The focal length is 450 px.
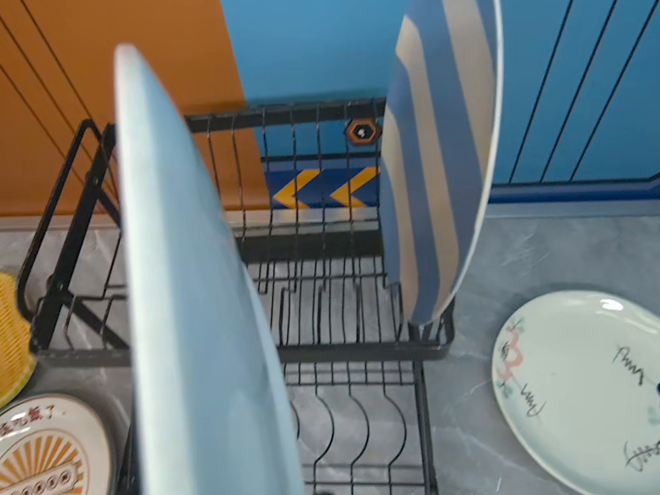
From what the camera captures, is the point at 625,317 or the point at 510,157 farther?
the point at 510,157

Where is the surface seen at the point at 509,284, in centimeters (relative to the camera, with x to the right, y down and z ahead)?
(20.7, 4.1, 55.6)

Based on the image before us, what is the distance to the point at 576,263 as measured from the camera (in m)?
0.566

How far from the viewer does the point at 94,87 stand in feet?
1.682

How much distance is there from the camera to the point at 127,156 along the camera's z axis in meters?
0.067

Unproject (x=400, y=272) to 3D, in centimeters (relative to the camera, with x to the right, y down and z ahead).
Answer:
(4.8, 1.7, 32.8)

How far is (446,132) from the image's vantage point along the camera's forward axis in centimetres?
25.0

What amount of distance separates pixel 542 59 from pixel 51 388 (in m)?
0.646

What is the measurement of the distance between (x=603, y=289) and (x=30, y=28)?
68.3 centimetres

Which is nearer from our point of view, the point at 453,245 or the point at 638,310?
the point at 453,245

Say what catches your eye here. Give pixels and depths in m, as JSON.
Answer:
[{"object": "floral oval plate", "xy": [610, 397], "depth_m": 0.474}]

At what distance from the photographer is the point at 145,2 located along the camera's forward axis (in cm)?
43.6

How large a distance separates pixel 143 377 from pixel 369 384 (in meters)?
0.466

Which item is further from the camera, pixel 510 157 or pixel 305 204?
pixel 305 204

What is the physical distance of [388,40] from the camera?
467mm

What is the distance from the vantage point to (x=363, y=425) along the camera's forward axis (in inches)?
18.74

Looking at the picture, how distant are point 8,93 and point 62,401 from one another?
0.353 m

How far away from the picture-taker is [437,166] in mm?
259
